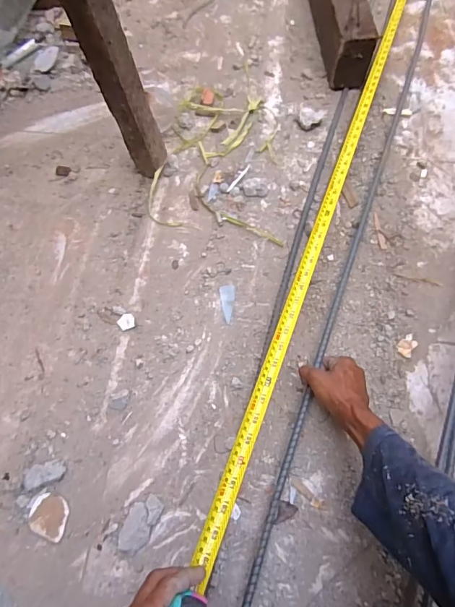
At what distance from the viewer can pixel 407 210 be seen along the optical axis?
0.804 m

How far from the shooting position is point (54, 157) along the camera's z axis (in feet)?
2.874

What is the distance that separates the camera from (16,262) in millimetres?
752

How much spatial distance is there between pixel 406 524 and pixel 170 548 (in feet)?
1.020

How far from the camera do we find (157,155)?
811 millimetres

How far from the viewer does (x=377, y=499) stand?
46.0cm

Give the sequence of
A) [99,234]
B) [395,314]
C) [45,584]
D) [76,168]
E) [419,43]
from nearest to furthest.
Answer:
[45,584]
[395,314]
[99,234]
[76,168]
[419,43]

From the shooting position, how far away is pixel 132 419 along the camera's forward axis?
25.00 inches

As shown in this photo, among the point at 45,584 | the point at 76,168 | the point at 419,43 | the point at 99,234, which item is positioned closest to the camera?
the point at 45,584

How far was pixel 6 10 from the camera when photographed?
102.7 cm

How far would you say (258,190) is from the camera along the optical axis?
0.816m

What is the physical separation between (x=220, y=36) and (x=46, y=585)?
1188mm

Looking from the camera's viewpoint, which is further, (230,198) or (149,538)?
(230,198)

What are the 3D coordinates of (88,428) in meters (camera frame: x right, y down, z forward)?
(-0.207, 0.187, 0.627)

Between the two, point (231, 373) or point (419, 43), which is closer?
point (231, 373)

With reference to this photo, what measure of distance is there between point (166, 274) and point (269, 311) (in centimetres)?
19.3

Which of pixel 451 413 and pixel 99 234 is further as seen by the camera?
pixel 99 234

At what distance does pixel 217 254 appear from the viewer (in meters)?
0.764

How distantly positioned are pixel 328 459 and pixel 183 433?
0.702ft

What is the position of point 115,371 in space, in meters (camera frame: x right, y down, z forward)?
(-0.178, 0.108, 0.668)

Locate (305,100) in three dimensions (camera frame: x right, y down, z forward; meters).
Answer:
(0.176, -0.456, 0.947)

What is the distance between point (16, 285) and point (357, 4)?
86.6cm

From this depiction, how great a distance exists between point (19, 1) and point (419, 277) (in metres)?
1.158
